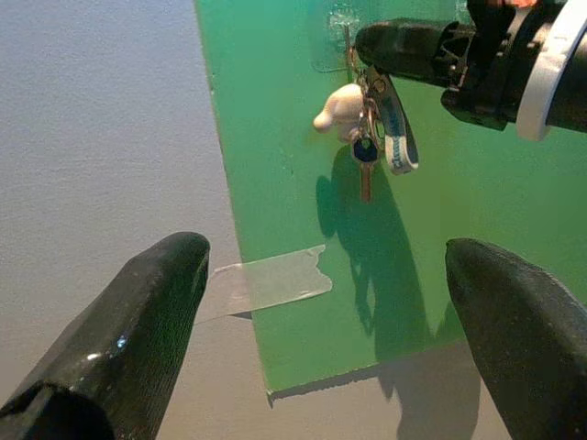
Please identify which of the surface at (463, 81) and the surface at (325, 52) is nearest the camera. Use a full sentence. -> Checking the surface at (463, 81) against the surface at (325, 52), the one with less depth is the surface at (463, 81).
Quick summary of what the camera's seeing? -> A key on a ring with a white charm and a strap hangs against a green board taped to a pale surface, with dark gripper fingers in the foreground and another robot gripper reaching in from the upper right.
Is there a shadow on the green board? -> Yes, there's a dark shadow on it.
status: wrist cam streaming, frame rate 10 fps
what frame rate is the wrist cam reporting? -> 10 fps
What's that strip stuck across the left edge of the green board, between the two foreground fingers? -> It's a piece of translucent tape.
